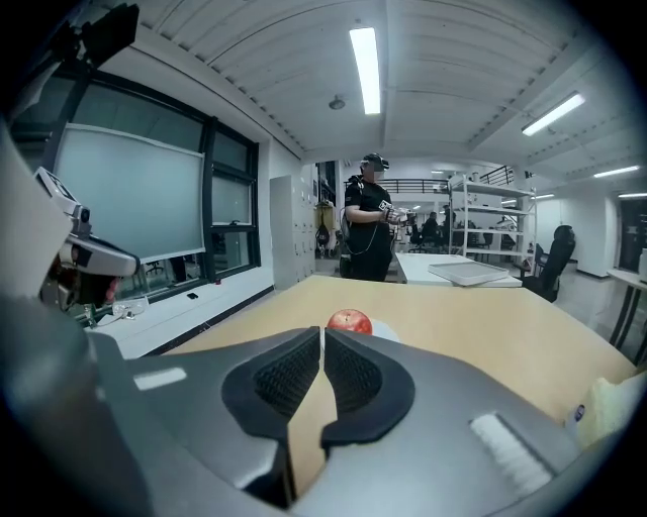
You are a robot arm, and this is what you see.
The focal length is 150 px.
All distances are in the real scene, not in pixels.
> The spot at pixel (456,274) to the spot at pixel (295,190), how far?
7.3 feet
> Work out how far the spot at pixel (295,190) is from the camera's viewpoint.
7.3 feet
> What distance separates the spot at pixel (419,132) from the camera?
7.0 feet
